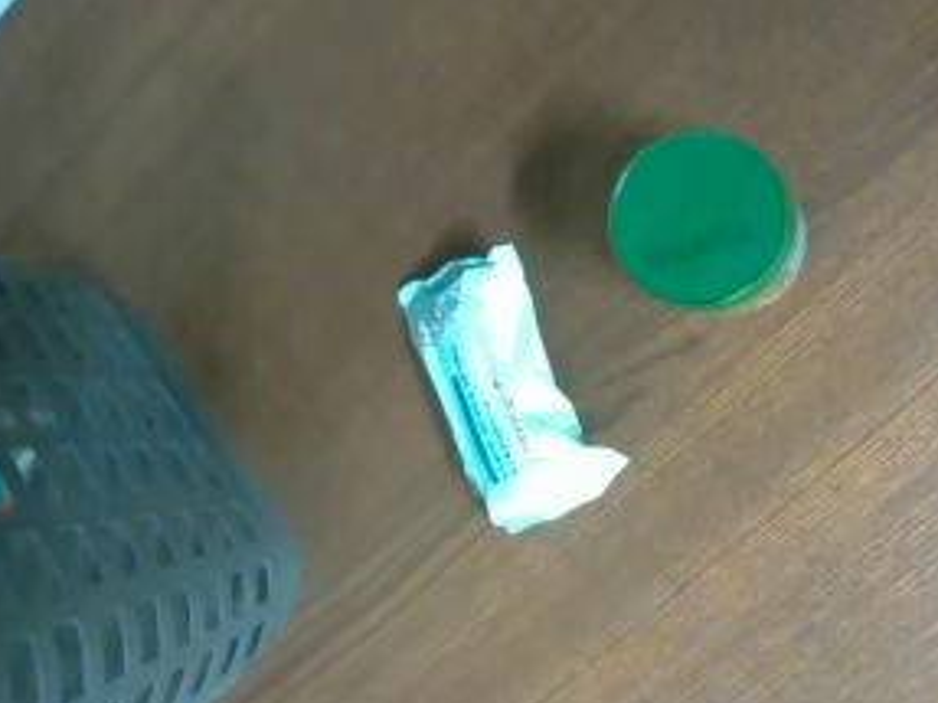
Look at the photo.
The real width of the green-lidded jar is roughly 7.0 cm.
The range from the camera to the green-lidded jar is 39.0 cm.
